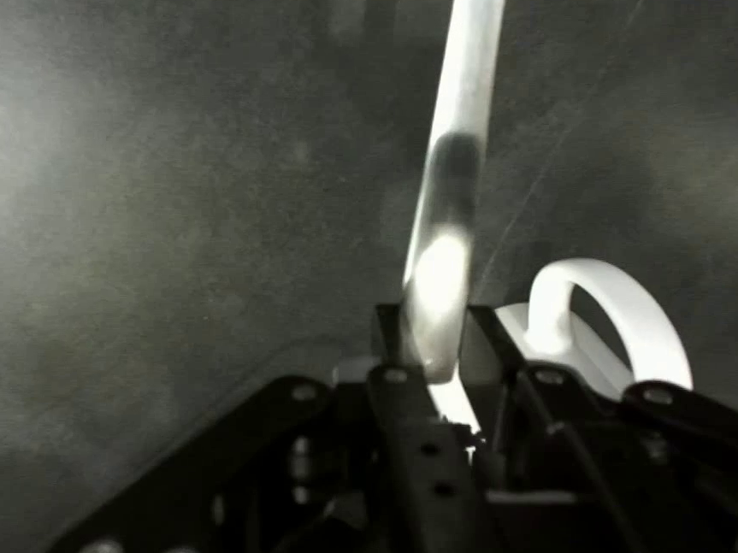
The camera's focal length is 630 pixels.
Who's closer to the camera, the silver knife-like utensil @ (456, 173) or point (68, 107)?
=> silver knife-like utensil @ (456, 173)
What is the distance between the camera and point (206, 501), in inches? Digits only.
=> 3.5
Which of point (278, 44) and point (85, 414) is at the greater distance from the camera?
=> point (85, 414)
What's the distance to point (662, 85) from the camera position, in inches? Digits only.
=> 9.5
